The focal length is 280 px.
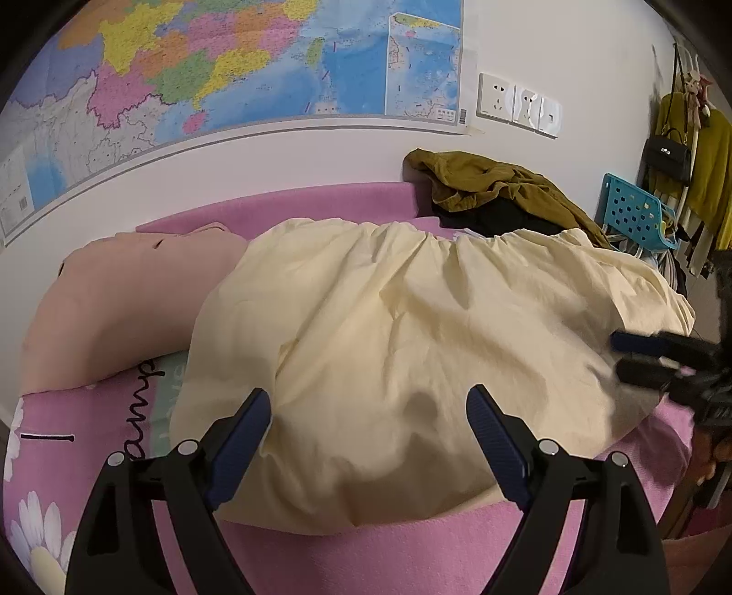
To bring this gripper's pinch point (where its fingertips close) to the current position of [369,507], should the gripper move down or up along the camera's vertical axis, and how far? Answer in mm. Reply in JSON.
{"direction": "down", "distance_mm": 49}

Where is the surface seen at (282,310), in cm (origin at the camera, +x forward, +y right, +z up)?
(15.7, -4.8, 0.2)

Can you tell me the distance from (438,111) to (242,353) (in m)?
0.45

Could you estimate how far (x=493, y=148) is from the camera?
1.388 ft

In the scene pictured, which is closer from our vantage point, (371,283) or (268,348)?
(268,348)

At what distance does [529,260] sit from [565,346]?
4.63 inches

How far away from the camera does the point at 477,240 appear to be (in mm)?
267

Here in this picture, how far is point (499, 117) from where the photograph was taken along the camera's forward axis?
379 millimetres

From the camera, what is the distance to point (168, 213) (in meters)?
0.33

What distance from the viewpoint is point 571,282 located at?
0.20 m

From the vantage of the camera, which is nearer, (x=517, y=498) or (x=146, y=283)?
(x=517, y=498)

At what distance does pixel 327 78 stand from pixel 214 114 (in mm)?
161

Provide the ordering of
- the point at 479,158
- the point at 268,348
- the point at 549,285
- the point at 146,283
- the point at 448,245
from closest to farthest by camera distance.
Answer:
the point at 268,348 → the point at 146,283 → the point at 549,285 → the point at 448,245 → the point at 479,158

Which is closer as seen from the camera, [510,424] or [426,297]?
[510,424]

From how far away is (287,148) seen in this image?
33.6cm

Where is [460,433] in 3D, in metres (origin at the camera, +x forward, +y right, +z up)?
(0.112, 0.042, -0.053)

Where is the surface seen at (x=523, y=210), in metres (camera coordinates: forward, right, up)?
(0.354, 0.236, 0.156)

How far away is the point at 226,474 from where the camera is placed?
67mm

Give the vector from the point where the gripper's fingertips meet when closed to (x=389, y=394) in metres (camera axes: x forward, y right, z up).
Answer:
(0.001, 0.012, -0.004)

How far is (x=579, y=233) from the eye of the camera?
0.28 m

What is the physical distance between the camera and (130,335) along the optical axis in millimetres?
161

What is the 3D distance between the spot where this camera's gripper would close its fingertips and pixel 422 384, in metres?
0.03

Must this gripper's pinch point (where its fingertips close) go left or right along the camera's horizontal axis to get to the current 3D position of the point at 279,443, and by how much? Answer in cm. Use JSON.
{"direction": "left", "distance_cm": 3.7}

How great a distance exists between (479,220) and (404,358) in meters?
0.31

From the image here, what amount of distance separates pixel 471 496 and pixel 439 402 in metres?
0.05

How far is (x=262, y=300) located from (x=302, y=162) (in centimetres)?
29.2

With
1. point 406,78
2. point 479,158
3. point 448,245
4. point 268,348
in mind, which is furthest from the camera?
point 479,158
